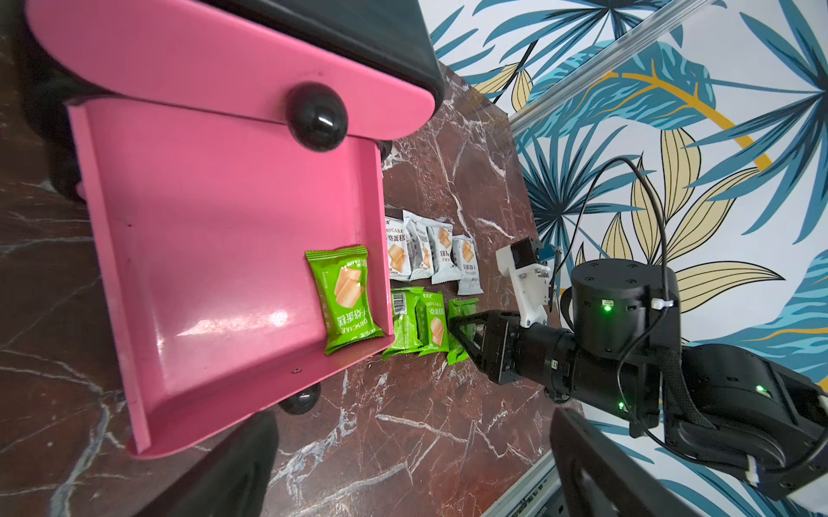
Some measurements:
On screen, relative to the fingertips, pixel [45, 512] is lower.
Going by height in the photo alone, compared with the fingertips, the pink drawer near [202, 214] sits higher.
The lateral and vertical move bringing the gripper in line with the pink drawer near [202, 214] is 5.2 inches to the left and 1.1 inches up.
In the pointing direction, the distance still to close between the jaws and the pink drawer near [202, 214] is 4.3 inches.
